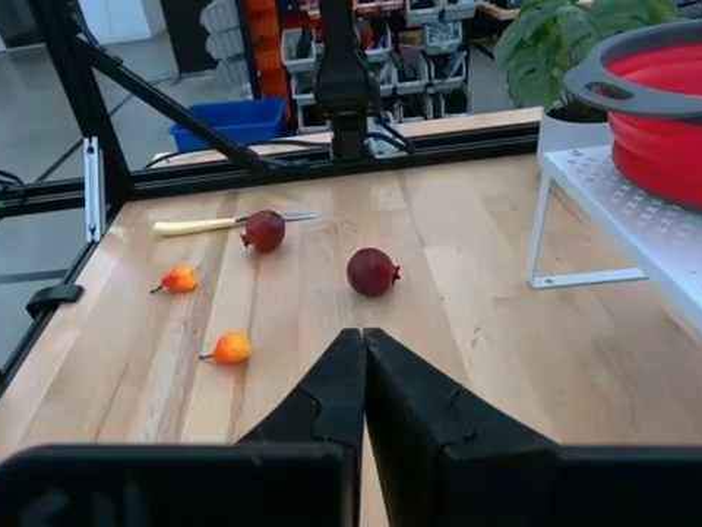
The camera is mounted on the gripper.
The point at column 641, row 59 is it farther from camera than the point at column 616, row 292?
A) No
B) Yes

A

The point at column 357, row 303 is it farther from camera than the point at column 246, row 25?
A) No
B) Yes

A

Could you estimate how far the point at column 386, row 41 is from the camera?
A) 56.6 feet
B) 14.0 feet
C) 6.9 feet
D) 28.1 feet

C

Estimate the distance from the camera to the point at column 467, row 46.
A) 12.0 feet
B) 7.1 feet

B

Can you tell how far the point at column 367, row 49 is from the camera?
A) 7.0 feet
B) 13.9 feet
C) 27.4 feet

A

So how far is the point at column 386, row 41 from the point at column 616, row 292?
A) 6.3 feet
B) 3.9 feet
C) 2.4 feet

A

